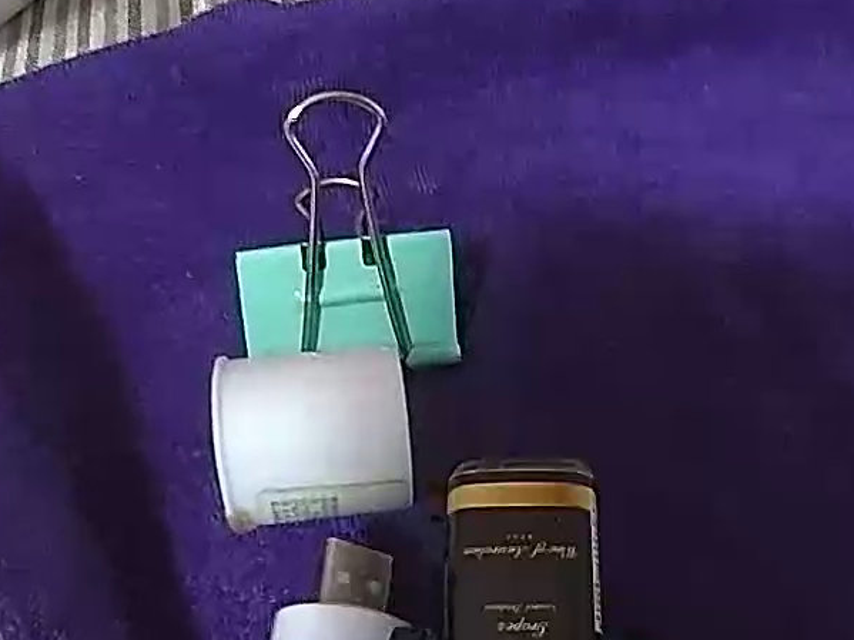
If the robot picked up the white tape roll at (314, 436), it would carry it to the purple towel at (702, 186) by moving it to the right in the frame.
The way the purple towel at (702, 186) must go, vertically in the frame, to land at the white tape roll is down.
In terms of distance from the viewer, the white tape roll is, compared with the purple towel at (702, 186), closer.
